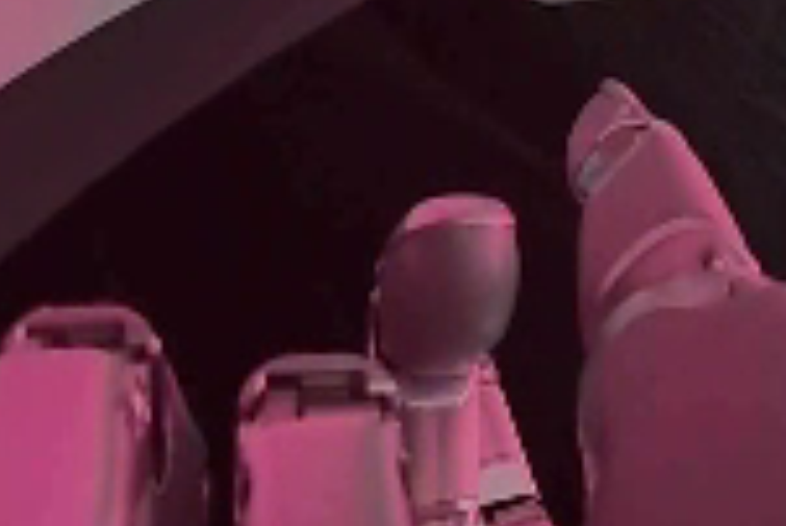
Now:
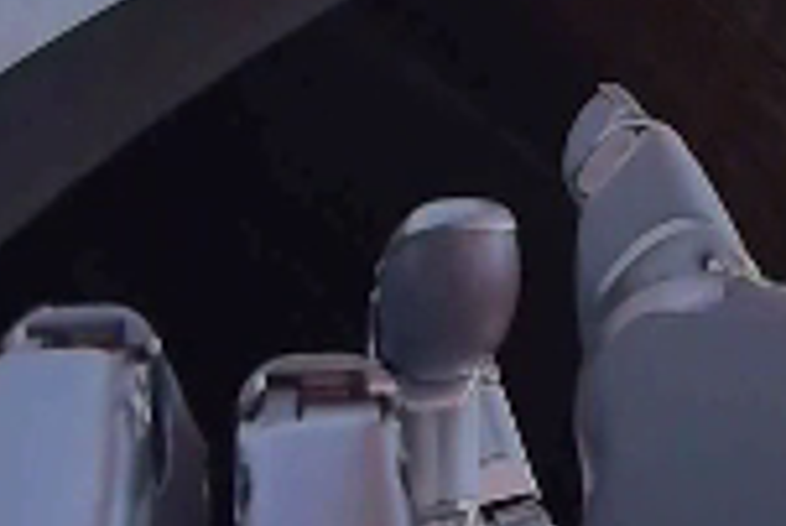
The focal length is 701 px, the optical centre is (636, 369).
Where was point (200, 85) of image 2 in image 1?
[212, 92]
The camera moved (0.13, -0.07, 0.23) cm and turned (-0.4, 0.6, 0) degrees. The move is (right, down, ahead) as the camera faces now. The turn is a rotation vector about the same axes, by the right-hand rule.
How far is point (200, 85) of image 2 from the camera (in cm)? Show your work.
Match in image 1: (212, 92)
Lens distortion: too large to triangulate
Depth by eye ≈ 32.0 cm
